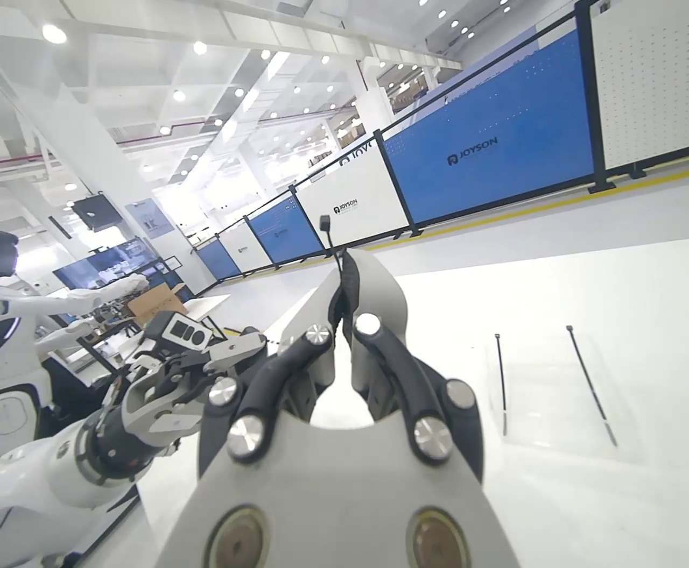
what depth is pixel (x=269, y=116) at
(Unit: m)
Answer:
Approximately 5.33 m
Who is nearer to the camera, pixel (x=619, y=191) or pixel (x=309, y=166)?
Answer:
Pixel (x=619, y=191)
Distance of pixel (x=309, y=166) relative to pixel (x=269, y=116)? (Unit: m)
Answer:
Approximately 1.35 m
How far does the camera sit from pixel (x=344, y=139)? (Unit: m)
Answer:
Approximately 5.50 m
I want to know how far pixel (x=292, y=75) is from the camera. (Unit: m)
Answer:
Approximately 4.80 m
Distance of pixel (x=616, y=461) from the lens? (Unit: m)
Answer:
Approximately 0.18 m
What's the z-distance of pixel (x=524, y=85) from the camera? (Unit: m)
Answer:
Approximately 1.66 m
